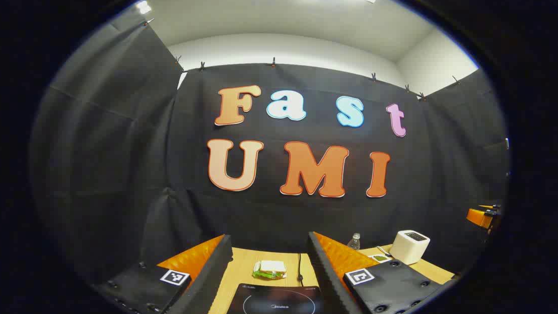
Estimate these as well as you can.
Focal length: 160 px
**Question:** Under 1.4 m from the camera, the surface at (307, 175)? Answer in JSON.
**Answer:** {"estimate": true}

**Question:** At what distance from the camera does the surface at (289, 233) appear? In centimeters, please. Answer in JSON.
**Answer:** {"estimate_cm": 78.6}

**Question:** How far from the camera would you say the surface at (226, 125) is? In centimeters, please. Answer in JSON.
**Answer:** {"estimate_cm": 87.5}

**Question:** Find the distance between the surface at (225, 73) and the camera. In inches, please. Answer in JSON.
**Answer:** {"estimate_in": 36.4}

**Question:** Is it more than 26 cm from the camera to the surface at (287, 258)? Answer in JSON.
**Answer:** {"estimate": true}

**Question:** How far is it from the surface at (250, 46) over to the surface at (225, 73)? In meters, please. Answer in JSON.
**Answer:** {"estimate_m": 0.345}

